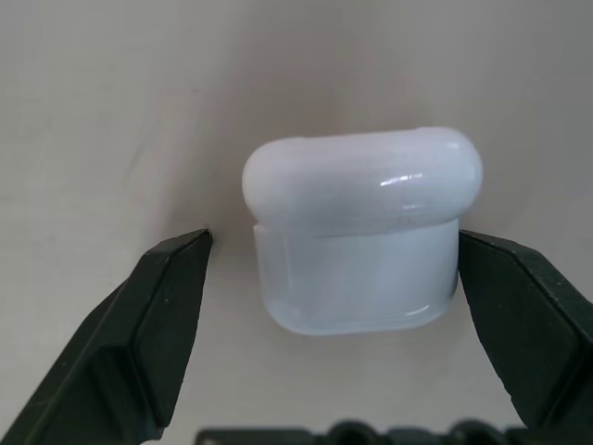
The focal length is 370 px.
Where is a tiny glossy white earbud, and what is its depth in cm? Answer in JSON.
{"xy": [357, 212], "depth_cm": 7.4}
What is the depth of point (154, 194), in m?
0.098
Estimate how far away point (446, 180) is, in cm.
7.1
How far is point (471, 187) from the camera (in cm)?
7.3
